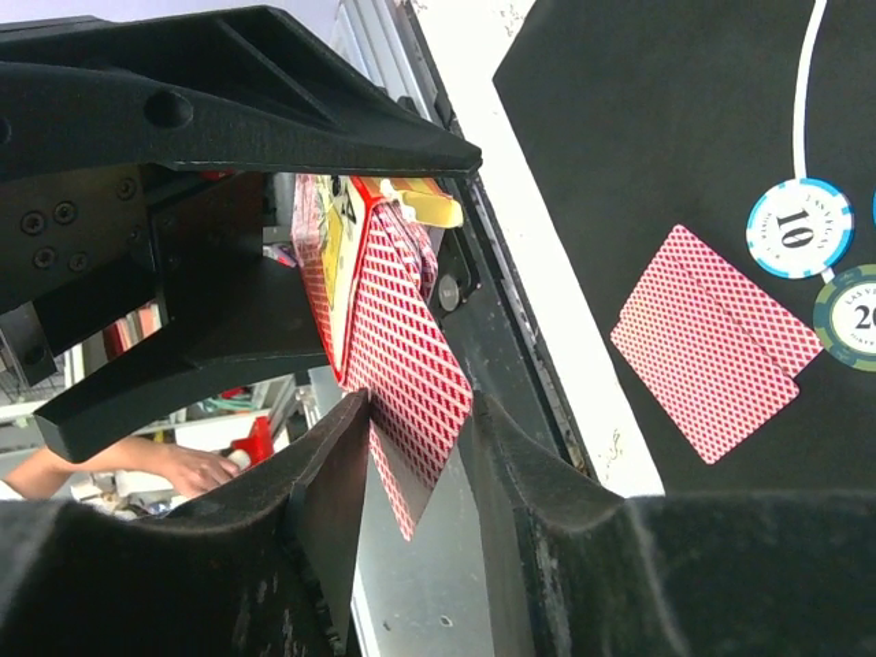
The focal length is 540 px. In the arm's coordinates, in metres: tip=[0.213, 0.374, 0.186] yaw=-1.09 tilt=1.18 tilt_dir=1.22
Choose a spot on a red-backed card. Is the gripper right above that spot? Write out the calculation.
Red-backed card: at (716, 382)
Going straight down, the gripper lands at: (760, 347)
Offset right in the image: about -0.020 m
Offset up in the image: about -0.020 m
Image right, in the arm's axes = (cos(yaw), sin(yaw)) = (cos(-1.09), sin(-1.09)) = (0.462, -0.887)
Image up, in the arm's axes = (-sin(yaw), cos(yaw)) = (0.887, 0.462)
Move = offset right * image right + offset up * image up = -0.020 * (0.462, -0.887) + (-0.020) * (0.887, 0.462) = (-0.027, 0.009) m
New position = tip + move = (0.213, 0.374) + (-0.027, 0.009) = (0.186, 0.383) m
Distance to move = sqrt((-0.027)^2 + 0.009^2) = 0.028 m
Lined up (within 0.02 m)? 0.028 >= 0.02, so no
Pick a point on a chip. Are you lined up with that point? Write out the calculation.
Chip: at (801, 222)
Going straight down, the gripper lands at: (760, 347)
Offset right in the image: about 0.017 m
Offset up in the image: about 0.053 m
Image right, in the arm's axes = (cos(yaw), sin(yaw)) = (cos(-1.09), sin(-1.09)) = (0.462, -0.887)
Image up, in the arm's axes = (-sin(yaw), cos(yaw)) = (0.887, 0.462)
Move = offset right * image right + offset up * image up = 0.017 * (0.462, -0.887) + 0.053 * (0.887, 0.462) = (0.055, 0.009) m
New position = tip + move = (0.213, 0.374) + (0.055, 0.009) = (0.268, 0.383) m
Distance to move = sqrt(0.055^2 + 0.009^2) = 0.056 m
Lined up (within 0.02 m)? 0.056 >= 0.02, so no
